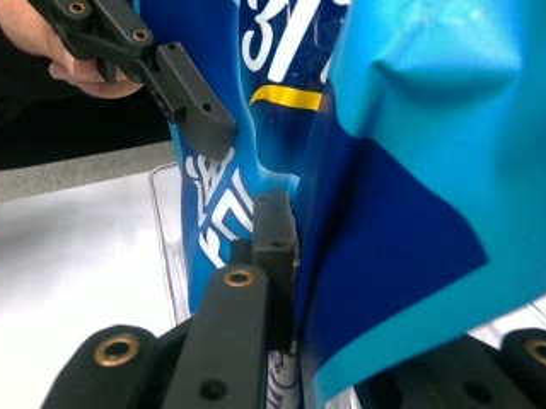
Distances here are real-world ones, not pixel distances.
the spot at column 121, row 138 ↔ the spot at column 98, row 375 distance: 128.1 centimetres
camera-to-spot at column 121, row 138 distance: 121.6 centimetres
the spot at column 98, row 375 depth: 5.4 centimetres
